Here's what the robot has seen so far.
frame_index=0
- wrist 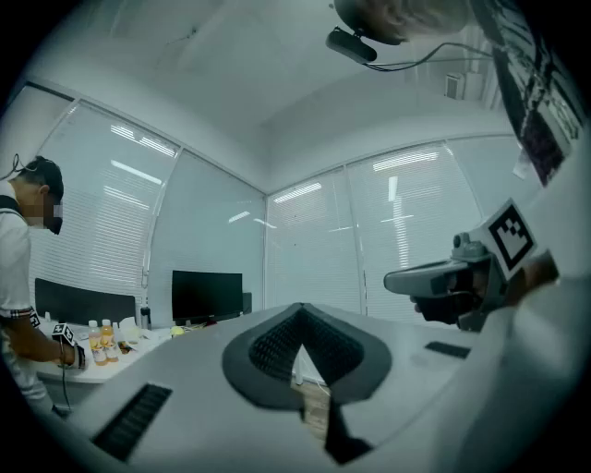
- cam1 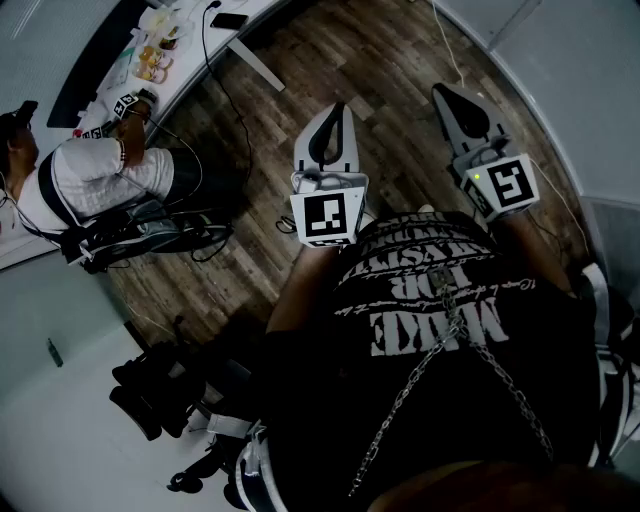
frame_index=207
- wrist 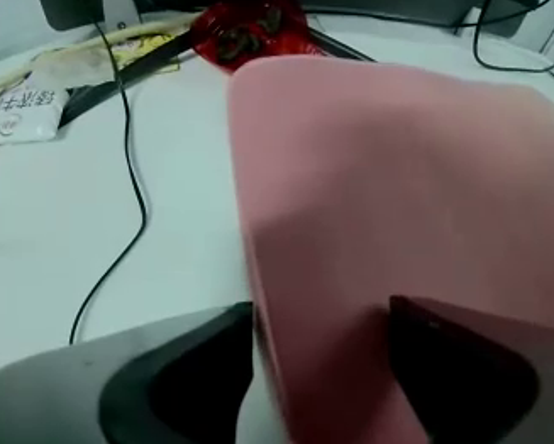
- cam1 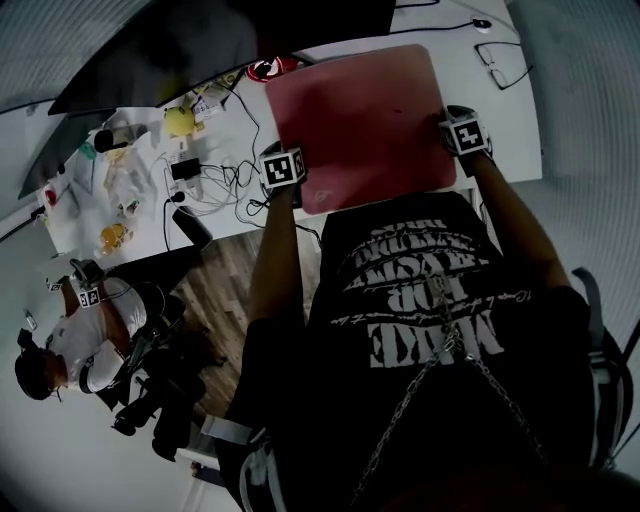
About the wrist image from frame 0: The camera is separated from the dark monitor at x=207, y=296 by 0.96 meters.
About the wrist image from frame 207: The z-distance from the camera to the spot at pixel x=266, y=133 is 0.15 meters.
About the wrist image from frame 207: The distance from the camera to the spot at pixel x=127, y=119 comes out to 0.17 meters.
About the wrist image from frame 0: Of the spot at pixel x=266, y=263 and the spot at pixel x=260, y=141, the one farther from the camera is the spot at pixel x=260, y=141.
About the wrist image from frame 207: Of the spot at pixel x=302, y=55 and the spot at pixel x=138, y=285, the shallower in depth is the spot at pixel x=138, y=285.
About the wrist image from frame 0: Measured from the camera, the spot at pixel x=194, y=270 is 1.06 meters away.
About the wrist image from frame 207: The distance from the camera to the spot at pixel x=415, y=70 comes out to 0.19 meters.
